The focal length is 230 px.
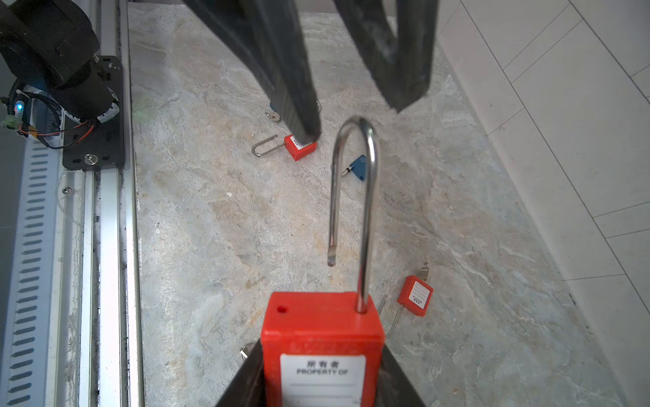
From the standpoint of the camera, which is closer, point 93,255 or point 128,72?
point 93,255

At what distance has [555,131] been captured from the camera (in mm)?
446

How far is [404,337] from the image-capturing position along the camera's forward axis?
0.35 metres

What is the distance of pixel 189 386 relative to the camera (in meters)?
0.28

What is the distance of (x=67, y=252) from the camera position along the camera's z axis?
0.30 meters

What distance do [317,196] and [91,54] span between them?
0.35m

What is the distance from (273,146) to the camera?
411mm

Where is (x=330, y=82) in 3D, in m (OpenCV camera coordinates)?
(0.038, -0.274, 0.489)

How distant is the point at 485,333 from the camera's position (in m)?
0.38

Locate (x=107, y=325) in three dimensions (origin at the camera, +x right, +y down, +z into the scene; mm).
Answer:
(-256, 122, 282)

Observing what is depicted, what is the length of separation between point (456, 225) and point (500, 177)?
0.598 feet

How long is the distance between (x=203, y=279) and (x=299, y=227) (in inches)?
6.15

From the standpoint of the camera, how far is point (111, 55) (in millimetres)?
405

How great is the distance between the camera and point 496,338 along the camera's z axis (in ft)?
1.26

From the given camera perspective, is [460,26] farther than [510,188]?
Yes

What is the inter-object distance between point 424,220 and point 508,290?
0.631 feet

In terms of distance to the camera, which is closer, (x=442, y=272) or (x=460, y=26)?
(x=442, y=272)
